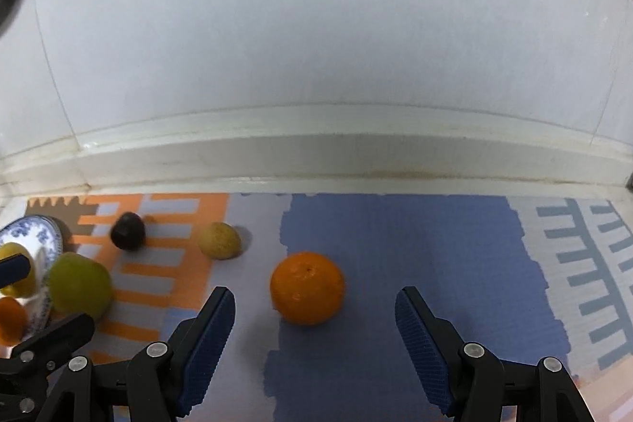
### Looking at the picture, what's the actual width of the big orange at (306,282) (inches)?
The big orange at (306,282): about 1.5 in.

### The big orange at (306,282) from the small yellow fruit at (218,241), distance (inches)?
About 2.8 in.

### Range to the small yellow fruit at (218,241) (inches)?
7.2 in from the camera.

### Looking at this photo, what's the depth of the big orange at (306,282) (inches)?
The big orange at (306,282) sits about 5.7 in away.

